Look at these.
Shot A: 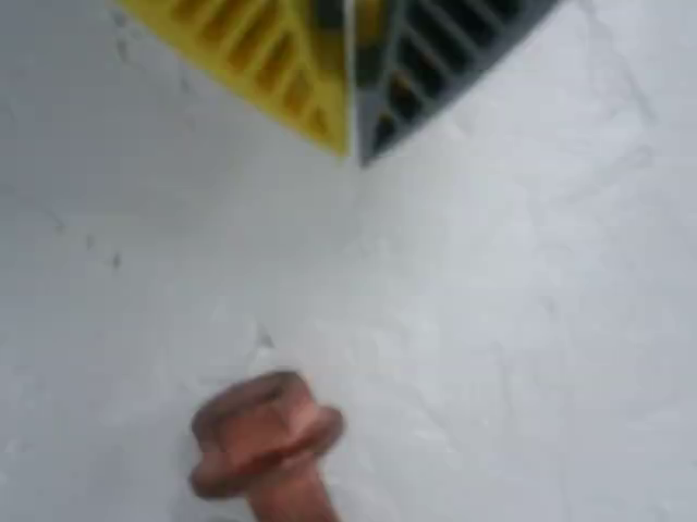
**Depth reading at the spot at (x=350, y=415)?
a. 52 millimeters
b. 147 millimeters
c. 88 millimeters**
b

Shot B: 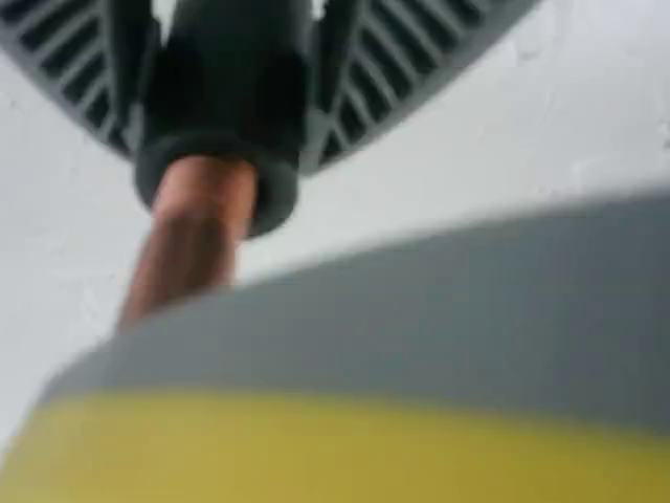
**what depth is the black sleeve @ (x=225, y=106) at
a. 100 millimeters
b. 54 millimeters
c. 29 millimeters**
b

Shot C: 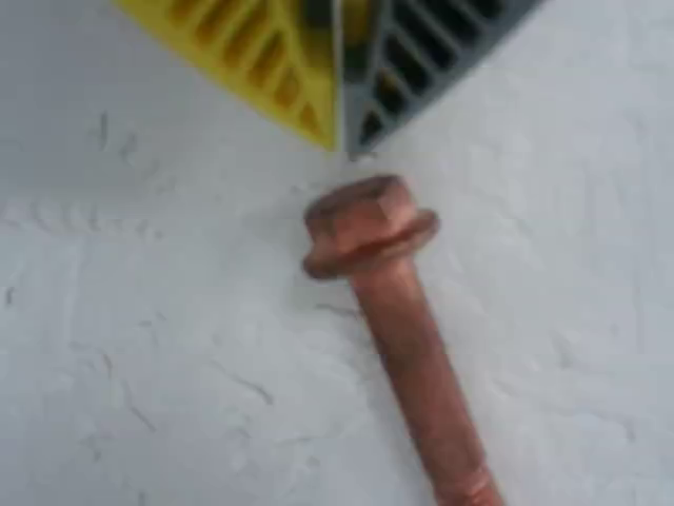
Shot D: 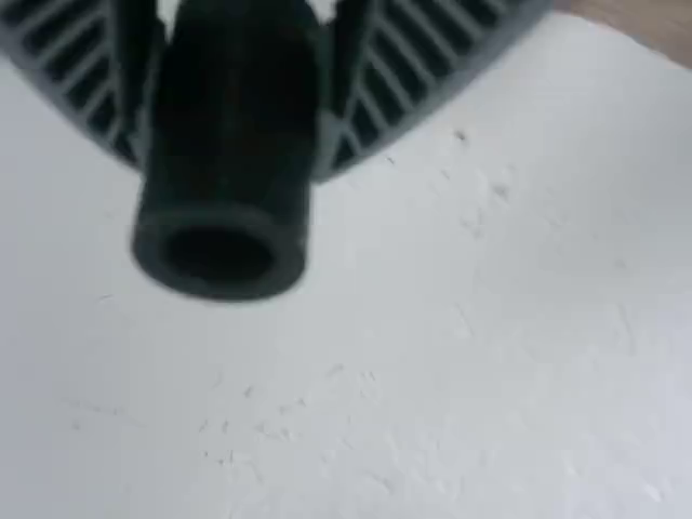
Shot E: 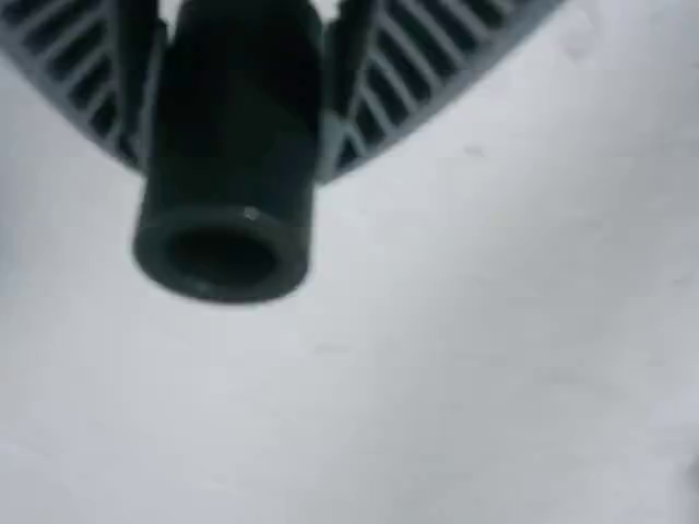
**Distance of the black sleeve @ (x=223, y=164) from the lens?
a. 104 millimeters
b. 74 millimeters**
b

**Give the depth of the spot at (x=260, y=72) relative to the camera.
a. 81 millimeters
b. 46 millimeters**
a

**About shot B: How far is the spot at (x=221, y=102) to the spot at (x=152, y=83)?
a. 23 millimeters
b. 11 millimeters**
b

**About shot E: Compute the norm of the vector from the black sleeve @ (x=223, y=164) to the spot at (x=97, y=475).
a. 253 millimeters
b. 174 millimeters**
a

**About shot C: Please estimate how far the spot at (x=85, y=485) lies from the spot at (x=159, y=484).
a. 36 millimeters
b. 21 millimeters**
b

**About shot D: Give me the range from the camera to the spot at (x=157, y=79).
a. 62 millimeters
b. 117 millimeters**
a

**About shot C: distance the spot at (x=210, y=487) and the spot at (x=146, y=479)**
19 millimeters.

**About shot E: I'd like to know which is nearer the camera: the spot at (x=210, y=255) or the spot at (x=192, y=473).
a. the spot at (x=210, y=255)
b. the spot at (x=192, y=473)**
a

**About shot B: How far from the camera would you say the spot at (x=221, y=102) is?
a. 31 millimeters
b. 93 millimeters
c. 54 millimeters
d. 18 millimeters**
c

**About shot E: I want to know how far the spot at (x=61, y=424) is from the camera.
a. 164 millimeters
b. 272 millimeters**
b

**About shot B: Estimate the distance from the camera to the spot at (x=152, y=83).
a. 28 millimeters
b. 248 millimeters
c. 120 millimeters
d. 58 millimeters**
d

